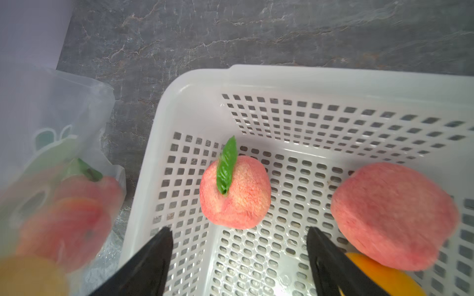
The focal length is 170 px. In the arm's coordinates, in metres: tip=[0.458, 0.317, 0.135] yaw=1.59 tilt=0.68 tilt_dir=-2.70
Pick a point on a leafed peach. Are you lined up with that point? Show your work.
Leafed peach: pixel (239, 197)
Going straight down, the gripper lands at: (258, 215)
Gap right in the image: about -0.016 m
Gap up in the image: about 0.014 m
Image right, in the arm's axes = (cos(yaw), sin(yaw)) = (cos(1.59), sin(1.59)) = (-0.019, 1.000)
Image up, in the arm's axes = (-sin(yaw), cos(yaw)) = (-1.000, -0.019)
Move = gap right * image right + gap up * image up = -0.016 * (-0.019, 1.000) + 0.014 * (-1.000, -0.019) = (-0.014, -0.016) m
Goal = tip + move = (0.458, 0.317) + (-0.014, -0.016) = (0.444, 0.301) m
Length of the move = sqrt((-0.014)^2 + (-0.016)^2) = 0.021 m
Lined up (within 0.02 m)? 0.021 >= 0.02, so no
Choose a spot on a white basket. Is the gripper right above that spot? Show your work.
White basket: pixel (282, 74)
Going straight down, the gripper lands at: (258, 215)
Gap right in the image: about 0.026 m
Gap up in the image: about 0.096 m
Image right, in the arm's axes = (cos(yaw), sin(yaw)) = (cos(1.59), sin(1.59)) = (-0.019, 1.000)
Image up, in the arm's axes = (-sin(yaw), cos(yaw)) = (-1.000, -0.019)
Move = gap right * image right + gap up * image up = 0.026 * (-0.019, 1.000) + 0.096 * (-1.000, -0.019) = (-0.096, 0.024) m
Goal = tip + move = (0.458, 0.317) + (-0.096, 0.024) = (0.362, 0.341) m
Length of the move = sqrt((-0.096)^2 + 0.024^2) = 0.099 m
Lined up (within 0.02 m)? 0.099 >= 0.02, so no
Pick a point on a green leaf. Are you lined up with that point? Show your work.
Green leaf: pixel (226, 166)
Going straight down, the gripper lands at: (258, 215)
Gap right in the image: about -0.027 m
Gap up in the image: about 0.039 m
Image right, in the arm's axes = (cos(yaw), sin(yaw)) = (cos(1.59), sin(1.59)) = (-0.019, 1.000)
Image up, in the arm's axes = (-sin(yaw), cos(yaw)) = (-1.000, -0.019)
Move = gap right * image right + gap up * image up = -0.027 * (-0.019, 1.000) + 0.039 * (-1.000, -0.019) = (-0.038, -0.028) m
Goal = tip + move = (0.458, 0.317) + (-0.038, -0.028) = (0.420, 0.289) m
Length of the move = sqrt((-0.038)^2 + (-0.028)^2) = 0.047 m
Lined up (within 0.02 m)? 0.047 >= 0.02, so no
